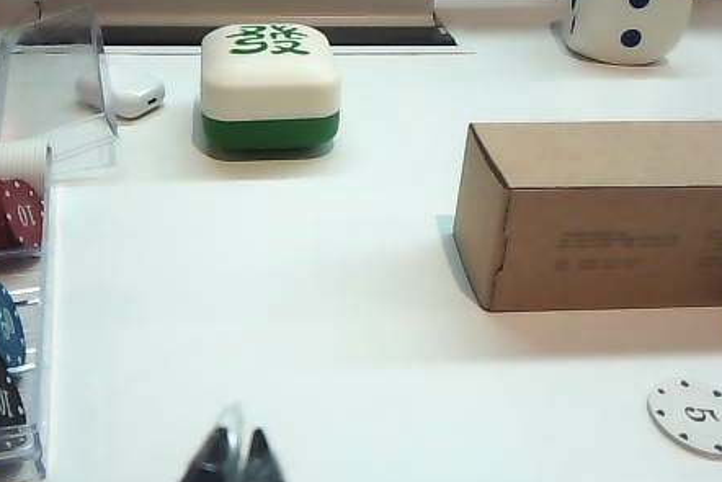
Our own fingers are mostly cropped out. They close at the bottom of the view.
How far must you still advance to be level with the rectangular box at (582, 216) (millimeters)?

207 mm

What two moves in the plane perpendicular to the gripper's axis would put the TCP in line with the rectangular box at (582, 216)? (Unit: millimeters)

126 mm to the right, then 97 mm down

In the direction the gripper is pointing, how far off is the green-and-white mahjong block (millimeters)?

337 mm

